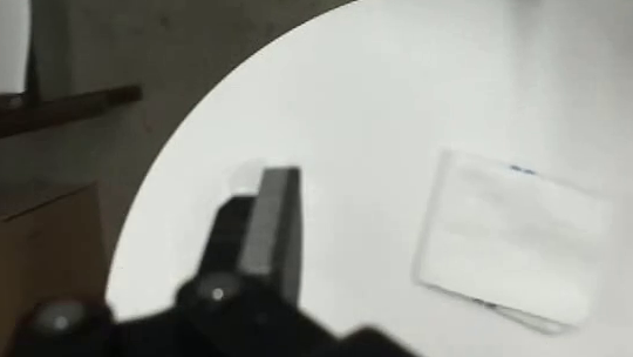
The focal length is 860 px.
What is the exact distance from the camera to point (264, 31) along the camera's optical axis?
1.831 m

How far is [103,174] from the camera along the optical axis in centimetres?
201.2

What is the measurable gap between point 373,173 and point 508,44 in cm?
19.6

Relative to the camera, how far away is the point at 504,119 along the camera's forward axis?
0.861 metres

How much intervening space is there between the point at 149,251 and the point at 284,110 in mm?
235

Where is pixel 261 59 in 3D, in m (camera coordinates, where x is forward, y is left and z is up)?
(0.935, 0.059, 0.130)

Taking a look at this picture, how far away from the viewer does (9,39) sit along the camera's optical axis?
1.501m

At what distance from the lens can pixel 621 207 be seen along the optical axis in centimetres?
83.8

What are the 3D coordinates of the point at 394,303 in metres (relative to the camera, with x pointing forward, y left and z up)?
(0.926, -0.084, -0.132)

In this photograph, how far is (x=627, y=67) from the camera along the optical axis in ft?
2.701

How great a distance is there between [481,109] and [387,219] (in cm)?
15.4

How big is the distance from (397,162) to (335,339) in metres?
0.808

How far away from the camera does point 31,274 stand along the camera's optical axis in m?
1.670

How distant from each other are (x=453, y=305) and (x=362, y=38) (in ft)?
0.972

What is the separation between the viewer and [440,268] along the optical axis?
89.4cm

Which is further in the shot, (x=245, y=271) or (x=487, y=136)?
(x=487, y=136)

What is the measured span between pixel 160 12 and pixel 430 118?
1.148 metres

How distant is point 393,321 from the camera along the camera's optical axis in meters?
0.930

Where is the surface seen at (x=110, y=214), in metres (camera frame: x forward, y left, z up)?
(2.019, 0.468, -0.079)
